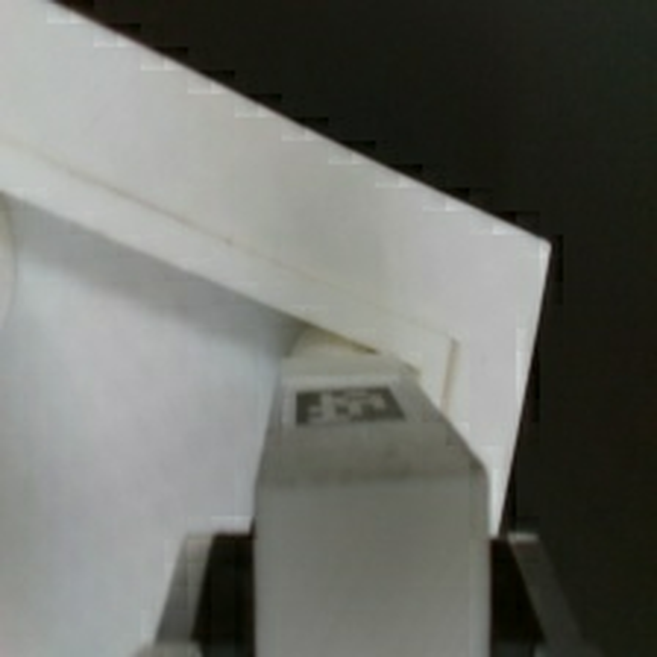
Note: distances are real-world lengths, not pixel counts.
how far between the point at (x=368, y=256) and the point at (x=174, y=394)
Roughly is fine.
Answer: I'd say 7 cm.
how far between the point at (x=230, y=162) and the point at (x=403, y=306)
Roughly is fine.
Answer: I'd say 5 cm.
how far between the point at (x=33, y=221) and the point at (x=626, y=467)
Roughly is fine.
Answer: I'd say 20 cm.
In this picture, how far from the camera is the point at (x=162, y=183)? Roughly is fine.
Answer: The depth is 12 cm.
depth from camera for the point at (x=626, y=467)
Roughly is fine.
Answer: The point at (x=626, y=467) sits about 17 cm away.
